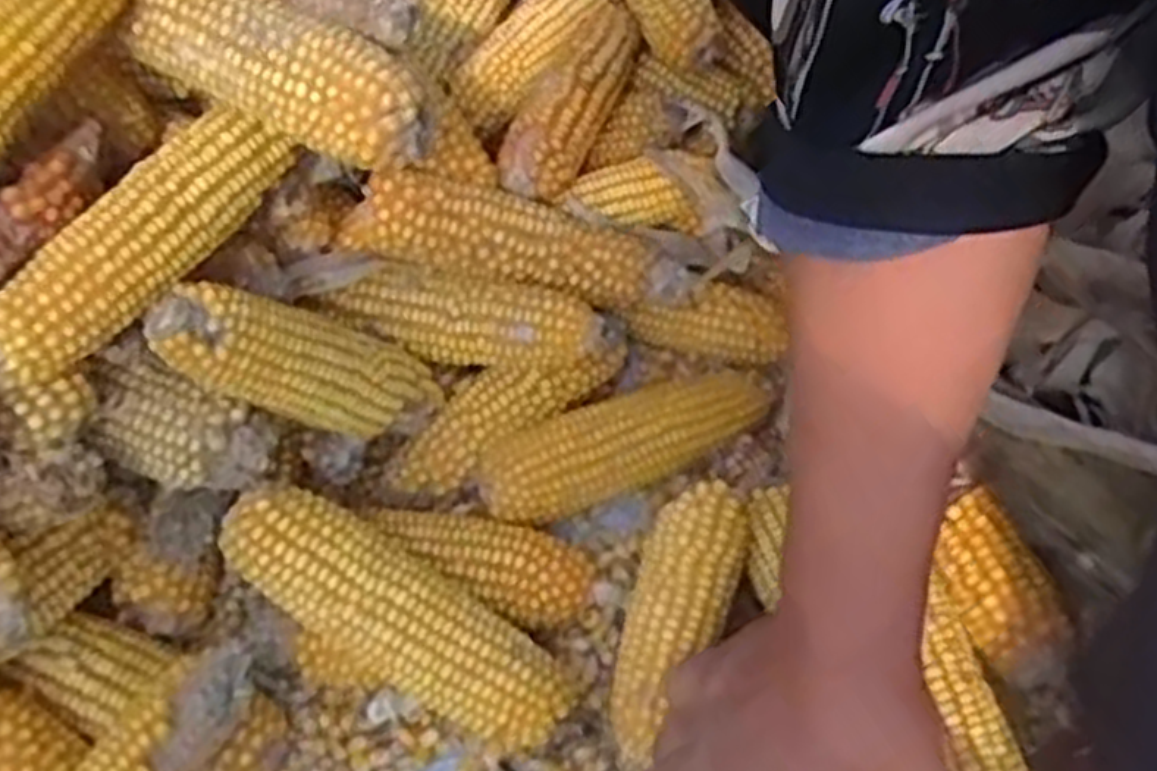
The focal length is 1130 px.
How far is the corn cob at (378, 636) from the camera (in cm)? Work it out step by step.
Opposite edges: (230, 508), (554, 733)
Physical size ≈ 17.7 cm
Size in pixels = √((554 − 230)² + (733 − 508)²) = 394 px
Distance from the camera = focal length × physical size ÷ size in pixels = 1130 × 17.7 ÷ 394 = 50.8 cm
